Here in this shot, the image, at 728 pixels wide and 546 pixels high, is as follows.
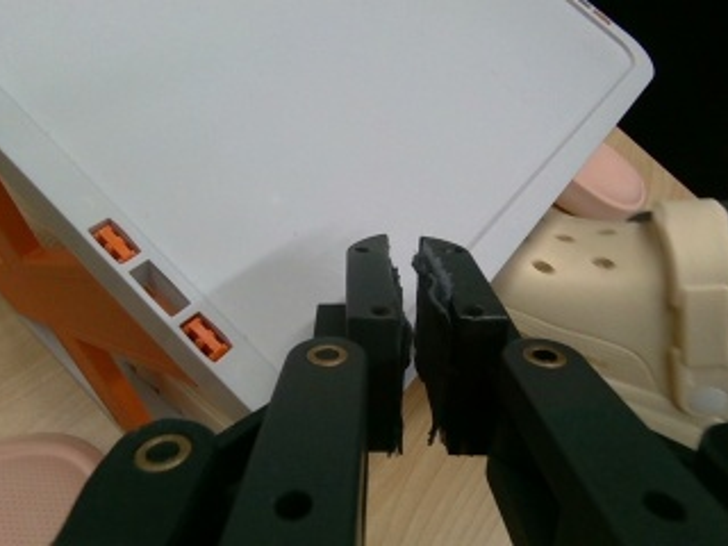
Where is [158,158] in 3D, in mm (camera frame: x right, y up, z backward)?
(-47, 26, -112)

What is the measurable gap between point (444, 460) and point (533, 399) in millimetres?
238

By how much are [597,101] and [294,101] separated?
0.412ft

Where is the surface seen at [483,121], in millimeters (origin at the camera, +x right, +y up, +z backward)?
(39, 49, -161)

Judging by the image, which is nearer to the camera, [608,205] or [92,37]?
[92,37]

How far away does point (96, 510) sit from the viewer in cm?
4.9

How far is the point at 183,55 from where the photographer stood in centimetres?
12.9

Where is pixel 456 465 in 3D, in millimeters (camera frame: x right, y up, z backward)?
(53, -110, -283)

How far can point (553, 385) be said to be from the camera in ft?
0.21

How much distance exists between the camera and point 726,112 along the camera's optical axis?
0.65 meters

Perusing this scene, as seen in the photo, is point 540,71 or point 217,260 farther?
point 540,71

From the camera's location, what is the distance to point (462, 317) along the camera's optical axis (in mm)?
76

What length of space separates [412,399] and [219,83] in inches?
8.59

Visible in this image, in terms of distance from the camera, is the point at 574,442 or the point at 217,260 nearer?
the point at 574,442

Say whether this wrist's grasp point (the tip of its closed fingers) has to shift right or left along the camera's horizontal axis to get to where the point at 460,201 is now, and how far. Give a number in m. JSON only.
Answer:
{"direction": "right", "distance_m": 0.019}

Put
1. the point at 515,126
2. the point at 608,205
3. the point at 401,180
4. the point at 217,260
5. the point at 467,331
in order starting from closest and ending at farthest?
the point at 467,331 → the point at 217,260 → the point at 401,180 → the point at 515,126 → the point at 608,205

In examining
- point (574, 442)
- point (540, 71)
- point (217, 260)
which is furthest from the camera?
point (540, 71)

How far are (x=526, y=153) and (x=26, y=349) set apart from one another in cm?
24.0

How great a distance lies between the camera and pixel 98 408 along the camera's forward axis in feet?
0.77

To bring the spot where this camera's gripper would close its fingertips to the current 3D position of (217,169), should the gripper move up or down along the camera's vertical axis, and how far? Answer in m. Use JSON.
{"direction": "up", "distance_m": 0.027}

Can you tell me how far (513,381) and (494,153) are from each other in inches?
4.07

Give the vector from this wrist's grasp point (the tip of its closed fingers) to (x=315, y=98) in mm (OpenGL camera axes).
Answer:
(-22, 51, -27)

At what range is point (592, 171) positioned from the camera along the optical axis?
1.381 feet

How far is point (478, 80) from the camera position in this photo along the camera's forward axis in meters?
0.17

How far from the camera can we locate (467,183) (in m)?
0.14

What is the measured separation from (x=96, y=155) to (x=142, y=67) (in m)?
0.03

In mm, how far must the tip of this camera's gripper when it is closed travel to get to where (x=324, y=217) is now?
25
